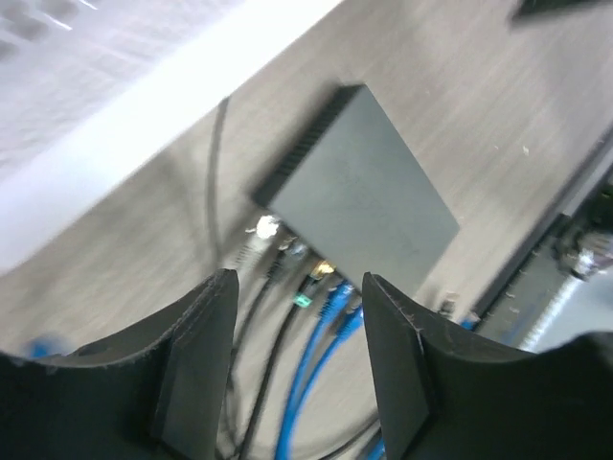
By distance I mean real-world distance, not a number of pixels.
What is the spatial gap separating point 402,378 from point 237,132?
17.6 centimetres

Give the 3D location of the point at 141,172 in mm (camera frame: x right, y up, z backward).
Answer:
(-89, 32, -201)

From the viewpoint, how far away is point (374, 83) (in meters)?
0.267

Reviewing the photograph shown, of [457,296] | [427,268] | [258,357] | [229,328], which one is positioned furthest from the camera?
[457,296]

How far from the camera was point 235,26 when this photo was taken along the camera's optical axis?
0.110 metres

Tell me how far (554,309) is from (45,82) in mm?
598

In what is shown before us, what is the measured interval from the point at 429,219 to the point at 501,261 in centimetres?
17.4

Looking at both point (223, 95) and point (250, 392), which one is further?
point (250, 392)

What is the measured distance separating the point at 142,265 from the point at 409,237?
7.45 inches

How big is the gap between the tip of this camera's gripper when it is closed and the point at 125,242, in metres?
0.113

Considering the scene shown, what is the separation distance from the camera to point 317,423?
327 millimetres

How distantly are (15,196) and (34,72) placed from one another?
10.6 cm

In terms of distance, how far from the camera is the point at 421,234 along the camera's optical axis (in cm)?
29.6

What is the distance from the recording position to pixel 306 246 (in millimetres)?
249

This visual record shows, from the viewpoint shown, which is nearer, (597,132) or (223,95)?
(223,95)

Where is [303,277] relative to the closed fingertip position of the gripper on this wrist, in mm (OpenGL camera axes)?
(0, -15, -128)

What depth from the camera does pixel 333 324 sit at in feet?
0.997

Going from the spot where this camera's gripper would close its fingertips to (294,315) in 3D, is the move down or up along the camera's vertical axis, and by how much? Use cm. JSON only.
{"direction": "down", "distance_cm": 4.0}

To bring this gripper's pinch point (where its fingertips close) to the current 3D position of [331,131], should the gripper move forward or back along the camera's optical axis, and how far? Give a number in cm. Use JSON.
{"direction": "forward", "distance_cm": 7.9}

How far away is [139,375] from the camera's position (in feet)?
0.202

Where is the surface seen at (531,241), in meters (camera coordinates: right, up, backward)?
(0.266, -0.011, -0.443)

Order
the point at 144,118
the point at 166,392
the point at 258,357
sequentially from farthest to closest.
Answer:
the point at 258,357, the point at 144,118, the point at 166,392

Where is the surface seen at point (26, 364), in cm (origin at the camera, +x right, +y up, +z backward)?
(-3.1, -1.5, -4.1)

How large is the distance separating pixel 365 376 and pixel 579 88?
1.279 ft

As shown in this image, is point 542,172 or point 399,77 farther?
point 542,172

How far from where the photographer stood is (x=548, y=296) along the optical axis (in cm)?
49.4

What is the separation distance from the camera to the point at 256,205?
0.242m
